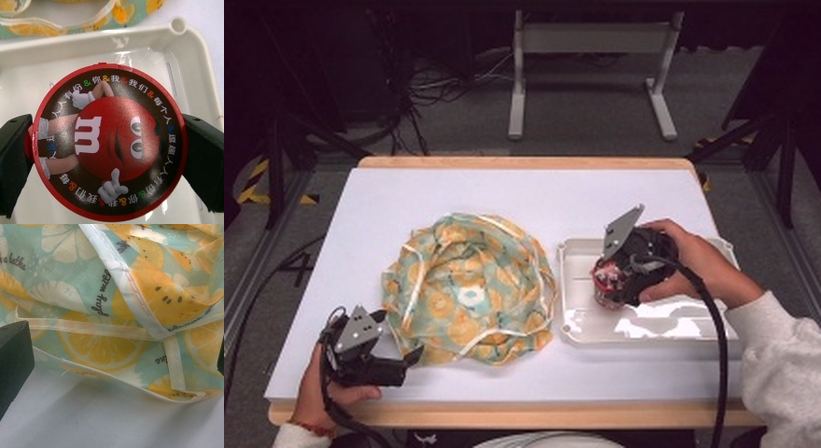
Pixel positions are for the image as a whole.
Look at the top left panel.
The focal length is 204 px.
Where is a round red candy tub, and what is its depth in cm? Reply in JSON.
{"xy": [107, 142], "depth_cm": 8.2}
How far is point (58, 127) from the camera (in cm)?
8.2
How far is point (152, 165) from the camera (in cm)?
8.2
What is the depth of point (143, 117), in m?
0.08
